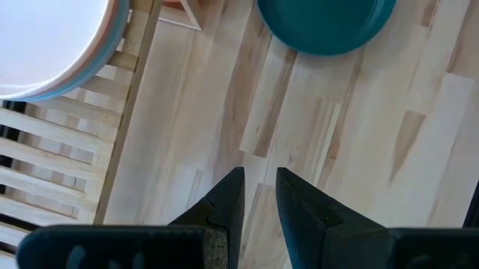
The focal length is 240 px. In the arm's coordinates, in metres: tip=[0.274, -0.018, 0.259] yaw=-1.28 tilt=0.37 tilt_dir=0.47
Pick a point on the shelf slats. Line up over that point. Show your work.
Shelf slats: at (52, 156)
Going straight down, the gripper lands at: (260, 151)
Gap right in the picture ≈ -0.196 m
Gap up in the picture ≈ 0.003 m
Picture right, in the arm's axes = (cos(yaw), sin(yaw)) = (cos(-1.28), sin(-1.28)) = (0.287, -0.958)
Picture up, in the arm's axes = (-sin(yaw), cos(yaw)) = (0.958, 0.287)
Move = gap right × picture right + gap up × picture up = -0.196 × (0.287, -0.958) + 0.003 × (0.958, 0.287) = (-0.053, 0.189) m
Goal = tip + move = (0.274, -0.018) + (-0.053, 0.189) = (0.221, 0.171) m
Length of the move = √((-0.053)² + 0.189²) = 0.196 m
Already lined up (within 0.02 m)? 0.196 ≥ 0.02, so no
